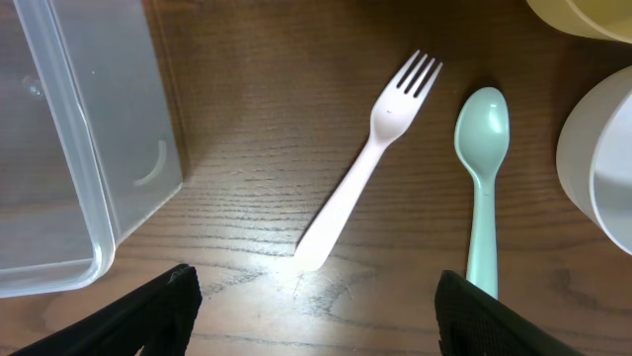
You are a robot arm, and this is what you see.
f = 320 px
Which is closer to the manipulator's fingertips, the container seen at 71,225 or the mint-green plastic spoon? Of the container seen at 71,225 and the mint-green plastic spoon, the one with less distance to the fingertips is the mint-green plastic spoon.
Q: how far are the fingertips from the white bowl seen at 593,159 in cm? Right now, the white bowl is 16 cm from the gripper tips.
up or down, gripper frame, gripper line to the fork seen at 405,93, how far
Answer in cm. In the tool frame, the up-or-down offset from the tool line to the fork is 4 cm up.
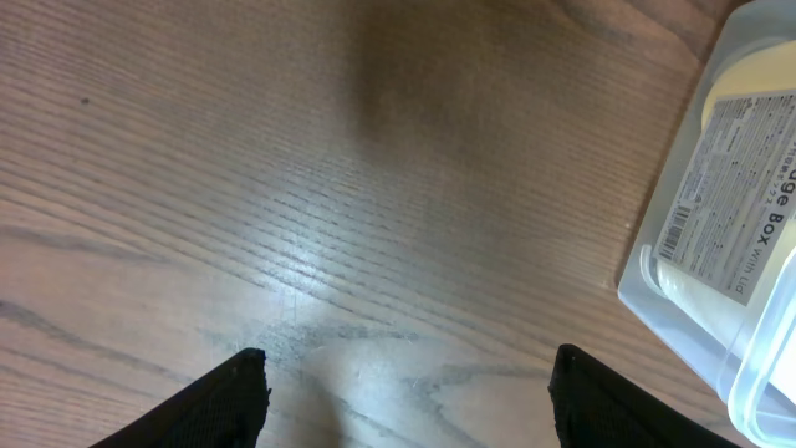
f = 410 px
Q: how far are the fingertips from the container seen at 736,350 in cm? Right now, the container is 14 cm from the gripper tips.
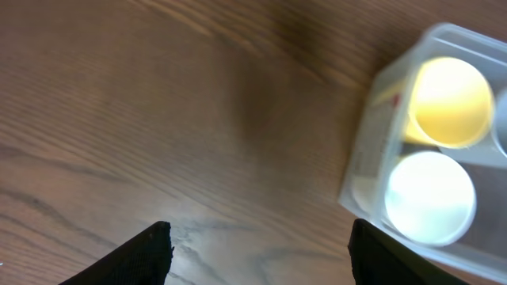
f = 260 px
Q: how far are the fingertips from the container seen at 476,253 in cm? Right now, the container seen at 476,253 is 36 cm from the gripper tips.
